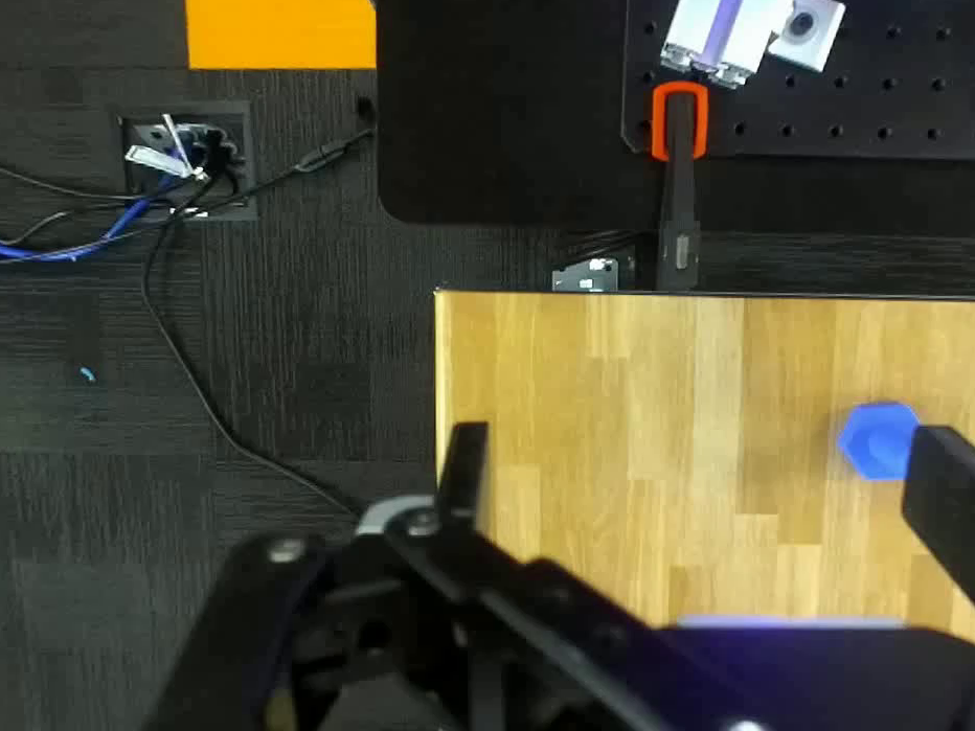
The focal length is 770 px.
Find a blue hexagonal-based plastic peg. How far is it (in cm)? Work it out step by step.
Location: (882, 424)
Endpoints: (866, 478), (886, 402)
Apparent size = √((886 - 866)² + (478 - 402)²) = 79 px
Real size ≈ 4.6 cm
Depth = focal length × real size / apparent size = 770 × 4.6 / 79 = 44.8 cm
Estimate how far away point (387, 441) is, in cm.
126.6
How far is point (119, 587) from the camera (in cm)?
132.0
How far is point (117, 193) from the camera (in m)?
1.238
